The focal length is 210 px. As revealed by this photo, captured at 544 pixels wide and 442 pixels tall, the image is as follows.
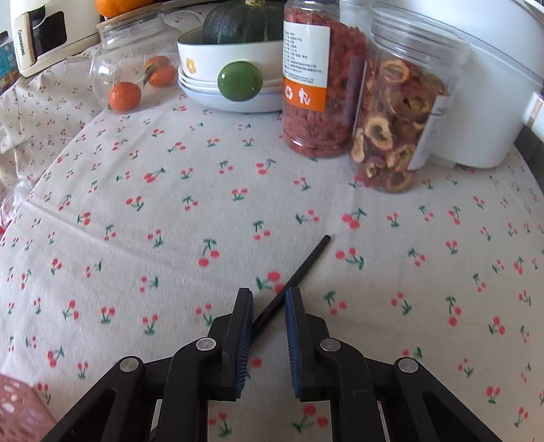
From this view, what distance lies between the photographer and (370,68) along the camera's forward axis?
0.380 feet

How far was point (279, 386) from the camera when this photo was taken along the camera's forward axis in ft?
0.333

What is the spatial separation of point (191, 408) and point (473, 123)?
23.3cm

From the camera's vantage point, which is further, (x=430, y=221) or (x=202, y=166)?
(x=202, y=166)

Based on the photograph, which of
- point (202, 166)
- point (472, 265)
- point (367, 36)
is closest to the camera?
point (367, 36)

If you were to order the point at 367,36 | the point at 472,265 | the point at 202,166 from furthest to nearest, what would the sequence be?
the point at 202,166 → the point at 472,265 → the point at 367,36

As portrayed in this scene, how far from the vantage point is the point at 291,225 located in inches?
6.03

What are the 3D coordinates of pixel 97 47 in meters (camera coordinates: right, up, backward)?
(-0.320, 0.330, -0.282)

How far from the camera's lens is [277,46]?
6.14 inches

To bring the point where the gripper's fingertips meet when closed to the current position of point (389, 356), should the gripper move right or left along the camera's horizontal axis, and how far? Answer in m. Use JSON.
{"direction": "right", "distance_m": 0.058}

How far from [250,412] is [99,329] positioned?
9.6cm

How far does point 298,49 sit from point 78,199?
0.679 feet

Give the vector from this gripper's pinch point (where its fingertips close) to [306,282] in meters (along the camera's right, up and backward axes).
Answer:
(0.016, 0.008, -0.003)

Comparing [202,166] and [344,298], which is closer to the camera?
[344,298]

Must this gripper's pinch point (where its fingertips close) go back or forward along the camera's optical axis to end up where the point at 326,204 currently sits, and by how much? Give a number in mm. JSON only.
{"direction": "forward", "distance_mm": 33}

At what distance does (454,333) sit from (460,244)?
66mm

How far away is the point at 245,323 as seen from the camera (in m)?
0.093

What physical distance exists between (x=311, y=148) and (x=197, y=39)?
175mm

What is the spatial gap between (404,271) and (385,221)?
0.122 feet

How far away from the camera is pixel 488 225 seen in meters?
0.150

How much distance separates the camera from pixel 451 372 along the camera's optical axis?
0.313 feet

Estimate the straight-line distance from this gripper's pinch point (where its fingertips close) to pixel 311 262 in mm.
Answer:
28

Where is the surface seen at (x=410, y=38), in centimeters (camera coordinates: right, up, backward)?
(6.9, 9.6, -8.5)

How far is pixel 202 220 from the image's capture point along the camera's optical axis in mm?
155

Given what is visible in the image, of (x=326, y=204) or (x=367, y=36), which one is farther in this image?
(x=326, y=204)

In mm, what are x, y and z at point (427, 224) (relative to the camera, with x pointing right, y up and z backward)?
(107, 3, -152)

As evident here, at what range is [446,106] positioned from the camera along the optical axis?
0.358 ft
